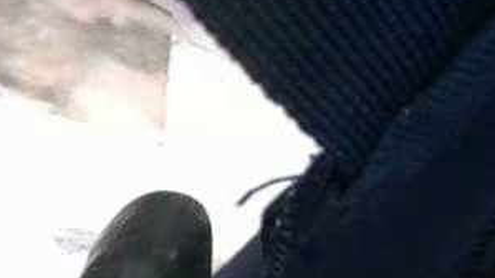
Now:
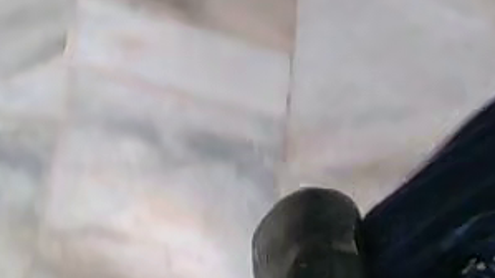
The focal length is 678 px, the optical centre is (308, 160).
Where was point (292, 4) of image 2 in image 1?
[163, 94]
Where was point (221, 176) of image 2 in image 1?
hidden
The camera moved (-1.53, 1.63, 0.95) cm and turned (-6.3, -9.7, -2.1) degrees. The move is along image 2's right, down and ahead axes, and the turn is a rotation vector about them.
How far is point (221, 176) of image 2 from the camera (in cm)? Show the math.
Same point in image 1: hidden, so can't triangulate
Depth ≈ 82.9 cm
